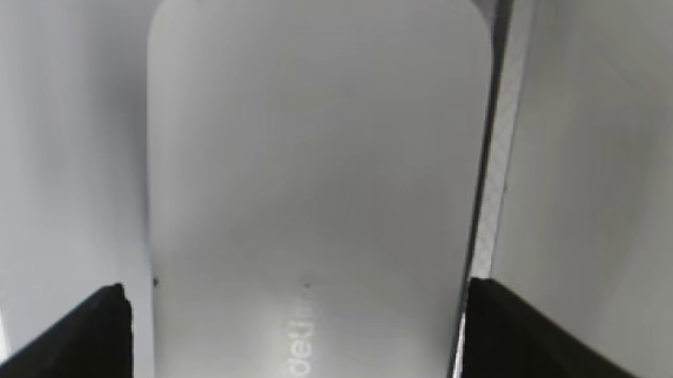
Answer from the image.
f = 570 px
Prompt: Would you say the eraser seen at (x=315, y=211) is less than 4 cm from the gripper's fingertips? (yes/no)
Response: yes

